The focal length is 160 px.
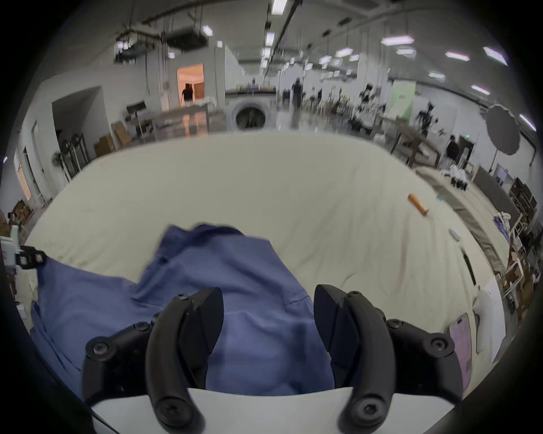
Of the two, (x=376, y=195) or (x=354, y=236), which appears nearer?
(x=354, y=236)

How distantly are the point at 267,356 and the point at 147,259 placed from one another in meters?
0.217

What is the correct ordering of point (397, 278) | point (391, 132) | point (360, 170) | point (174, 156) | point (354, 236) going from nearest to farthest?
point (397, 278), point (354, 236), point (360, 170), point (174, 156), point (391, 132)

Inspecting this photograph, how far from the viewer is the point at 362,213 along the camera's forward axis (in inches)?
11.11

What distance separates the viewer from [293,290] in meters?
0.163

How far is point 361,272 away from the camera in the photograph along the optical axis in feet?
0.629

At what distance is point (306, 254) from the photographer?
216 millimetres

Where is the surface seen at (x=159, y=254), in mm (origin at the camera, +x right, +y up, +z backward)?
(-152, -50, -180)

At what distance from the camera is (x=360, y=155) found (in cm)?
54.0

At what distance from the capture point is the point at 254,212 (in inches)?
10.86

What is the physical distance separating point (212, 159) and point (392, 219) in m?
0.500

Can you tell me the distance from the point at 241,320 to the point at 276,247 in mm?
110

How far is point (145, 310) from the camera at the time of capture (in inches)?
5.35

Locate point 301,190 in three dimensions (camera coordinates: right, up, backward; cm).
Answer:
(6.2, 5.6, -32.8)

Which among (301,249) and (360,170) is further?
(360,170)

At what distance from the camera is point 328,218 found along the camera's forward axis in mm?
269

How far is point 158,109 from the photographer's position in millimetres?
4005

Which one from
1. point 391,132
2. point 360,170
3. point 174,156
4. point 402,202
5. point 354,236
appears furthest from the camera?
point 391,132

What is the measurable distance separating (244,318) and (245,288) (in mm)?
34

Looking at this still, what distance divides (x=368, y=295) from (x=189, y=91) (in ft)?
25.343

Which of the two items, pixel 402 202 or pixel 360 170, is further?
pixel 360 170

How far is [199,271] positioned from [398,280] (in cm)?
27.5

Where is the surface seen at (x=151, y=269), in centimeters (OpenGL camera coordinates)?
(-16.0, -6.9, -16.8)
